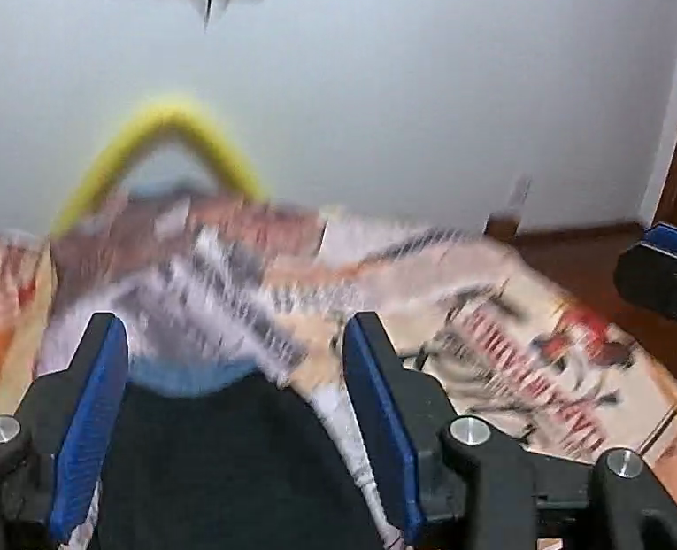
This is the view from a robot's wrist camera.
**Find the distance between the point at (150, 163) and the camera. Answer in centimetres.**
141.5

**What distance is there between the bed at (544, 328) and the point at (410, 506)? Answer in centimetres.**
66.0

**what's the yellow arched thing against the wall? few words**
A curved yellow bar or tube

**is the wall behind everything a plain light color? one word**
Yes

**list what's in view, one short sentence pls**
A bed with a printed bedspread, a dark garment with a blue edge, a yellow curved bar, a pale wall, a bit of brown floor and black-and-blue gripper parts.

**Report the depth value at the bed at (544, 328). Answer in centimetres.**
68.3

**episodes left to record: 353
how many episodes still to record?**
There are 353 episodes left to record.

